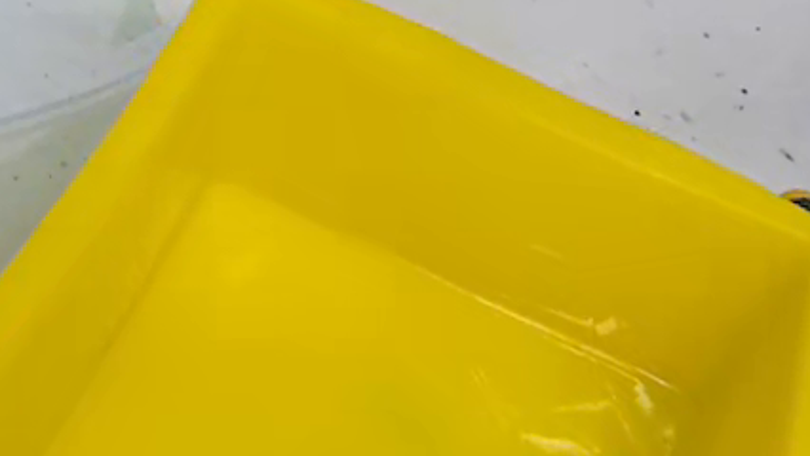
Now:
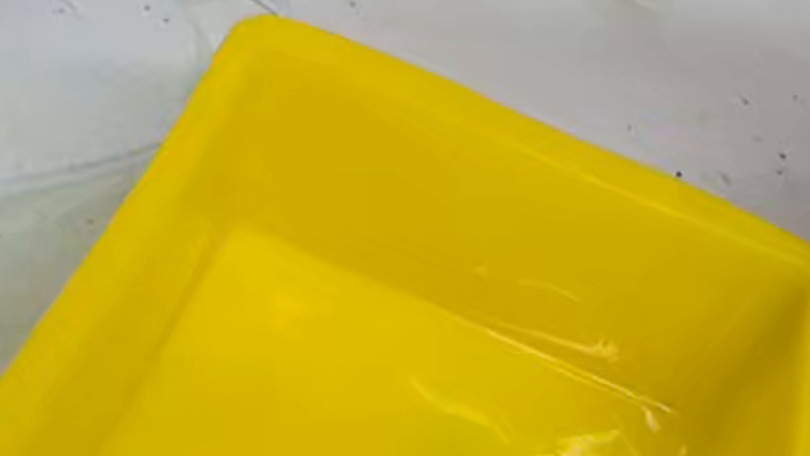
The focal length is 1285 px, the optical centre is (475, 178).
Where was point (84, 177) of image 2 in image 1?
[9, 130]
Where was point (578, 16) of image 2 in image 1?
out of view
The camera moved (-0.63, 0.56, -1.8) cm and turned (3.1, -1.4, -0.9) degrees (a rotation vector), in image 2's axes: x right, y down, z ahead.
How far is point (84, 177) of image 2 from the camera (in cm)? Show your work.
Same point in image 1: (9, 130)
Lens distortion: small
With the camera's turn undone = (9, 130) rotated by (-3.1, 1.4, 0.9) degrees = (45, 193)
Shift in x = 45 − 84 = -39 px
Pixels from centre = 45 − 475 = -430 px
Depth = (focal length × move right − pixels from centre × move ahead) ÷ shift = (1285 × (-0.63) − (-430) × (-1.8)) ÷ (-39) = (-809.55 − 774) ÷ (-39) = -1583.55 ÷ (-39) = 40.6 cm
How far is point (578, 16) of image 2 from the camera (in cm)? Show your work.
Same point in image 1: out of view, so can't triangulate
Estimated depth ≈ 52.5 cm
